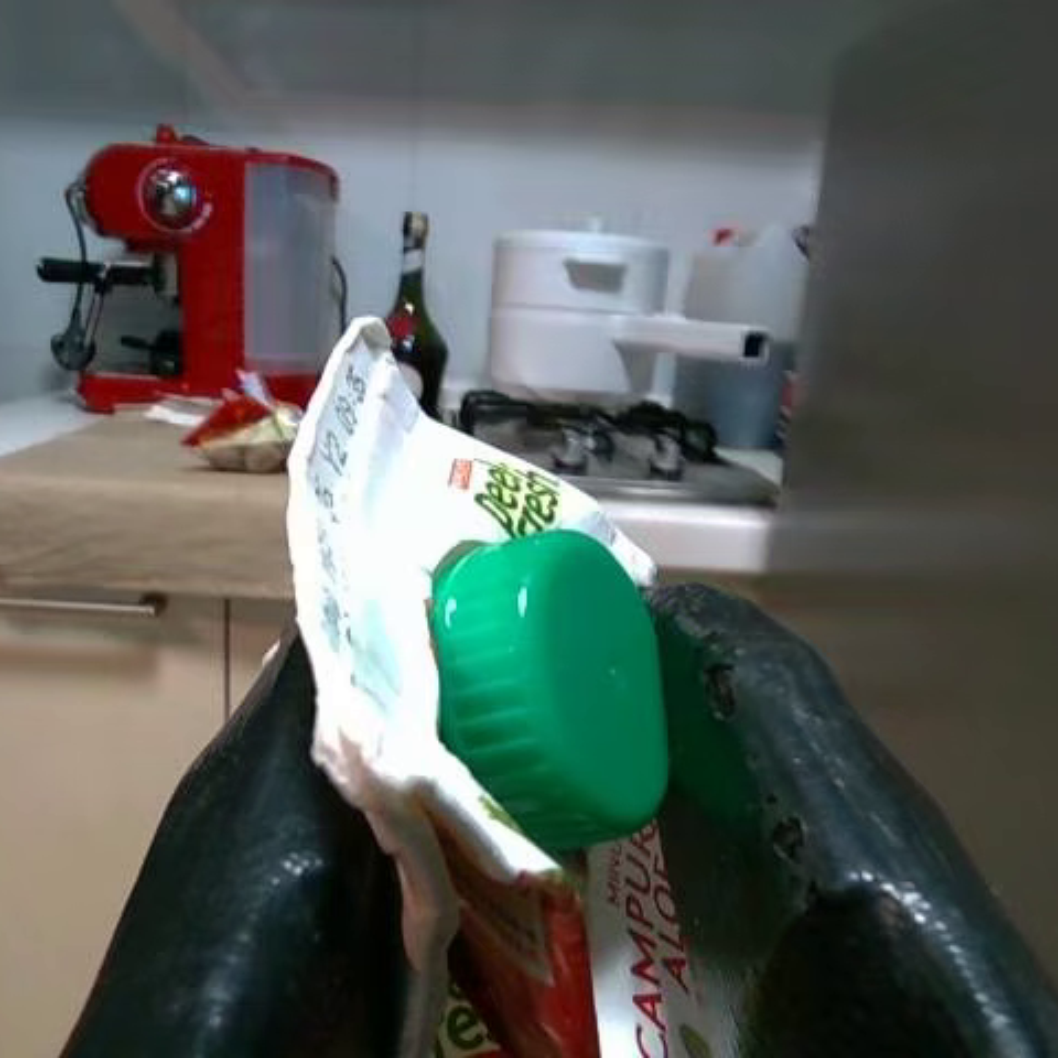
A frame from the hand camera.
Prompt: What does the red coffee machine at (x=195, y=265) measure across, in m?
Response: about 0.330 m

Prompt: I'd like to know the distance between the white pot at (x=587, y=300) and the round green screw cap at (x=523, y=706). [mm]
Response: about 853 mm

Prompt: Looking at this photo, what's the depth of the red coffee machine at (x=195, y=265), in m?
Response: about 0.899 m

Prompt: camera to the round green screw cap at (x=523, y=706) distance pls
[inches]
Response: about 2.8 in

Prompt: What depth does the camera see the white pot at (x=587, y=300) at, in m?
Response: about 0.882 m

